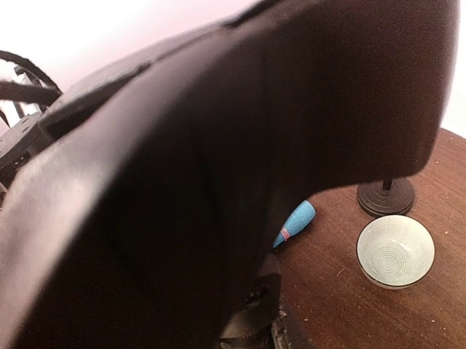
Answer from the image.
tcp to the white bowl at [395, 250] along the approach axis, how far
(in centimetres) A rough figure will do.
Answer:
approx. 16 centimetres
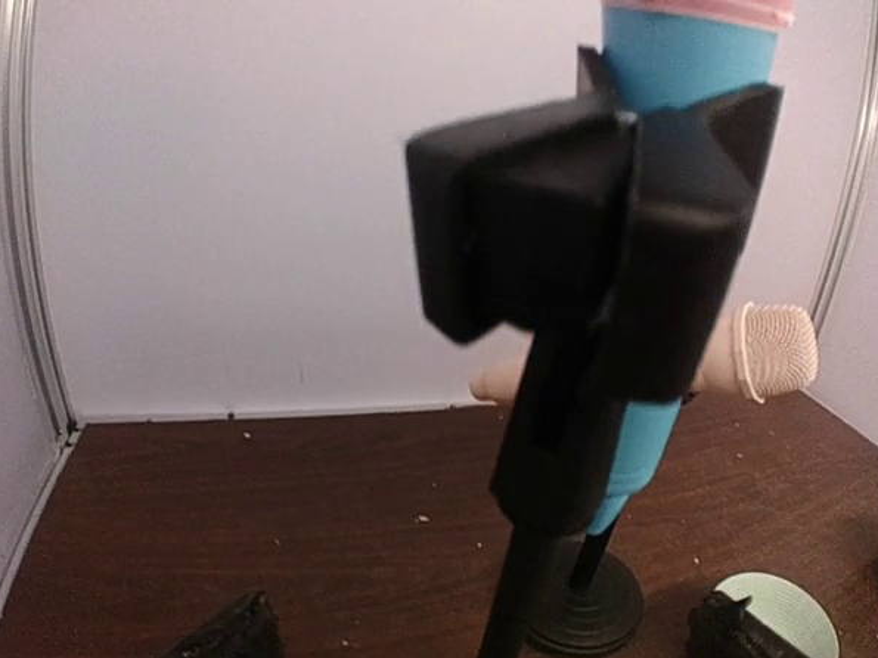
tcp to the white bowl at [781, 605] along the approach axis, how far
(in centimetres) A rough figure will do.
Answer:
approx. 14 centimetres
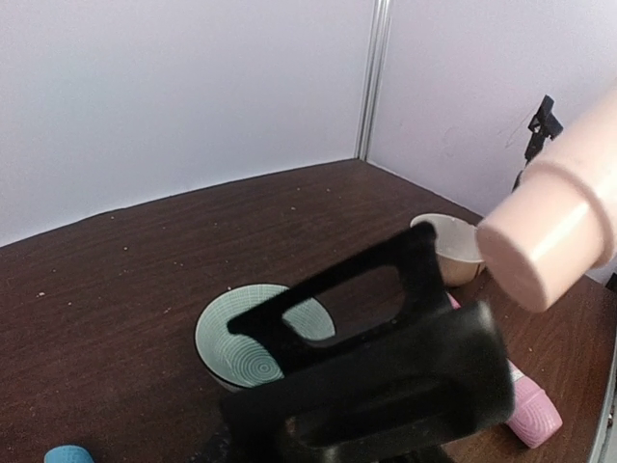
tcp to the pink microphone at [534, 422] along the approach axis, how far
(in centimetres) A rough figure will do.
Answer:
approx. 6 centimetres
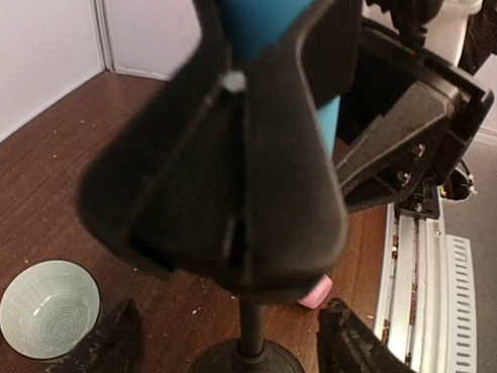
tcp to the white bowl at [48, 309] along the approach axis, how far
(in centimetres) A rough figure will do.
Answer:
approx. 13 centimetres
